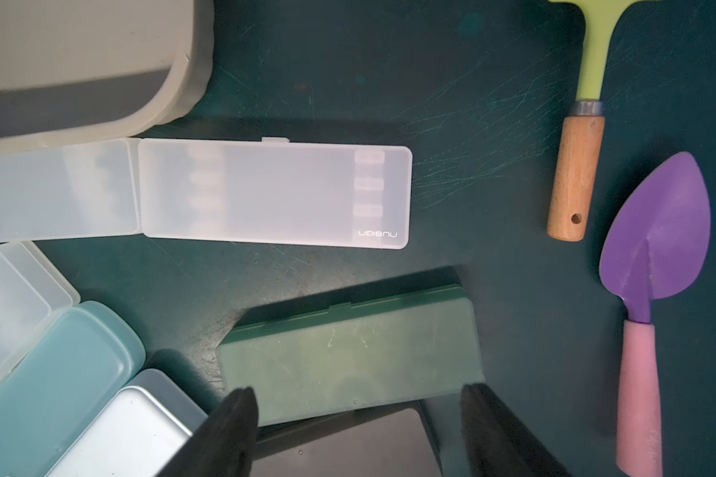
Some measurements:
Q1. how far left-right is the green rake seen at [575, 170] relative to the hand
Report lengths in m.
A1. 0.146 m right.

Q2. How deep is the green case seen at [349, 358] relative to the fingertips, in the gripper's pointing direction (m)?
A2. 0.114 m.

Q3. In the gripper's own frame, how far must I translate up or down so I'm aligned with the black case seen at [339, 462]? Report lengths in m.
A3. 0.177 m down.

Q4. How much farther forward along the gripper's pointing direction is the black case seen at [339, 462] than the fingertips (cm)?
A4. 9.0 cm.

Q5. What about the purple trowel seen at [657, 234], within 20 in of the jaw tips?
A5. Yes.

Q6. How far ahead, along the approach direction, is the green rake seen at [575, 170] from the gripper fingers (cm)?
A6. 15.1 cm.

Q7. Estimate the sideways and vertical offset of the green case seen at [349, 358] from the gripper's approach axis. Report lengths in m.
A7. 0.006 m left / 0.097 m down.

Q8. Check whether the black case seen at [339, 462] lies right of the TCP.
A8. No.

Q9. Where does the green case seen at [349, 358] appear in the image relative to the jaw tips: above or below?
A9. Above.

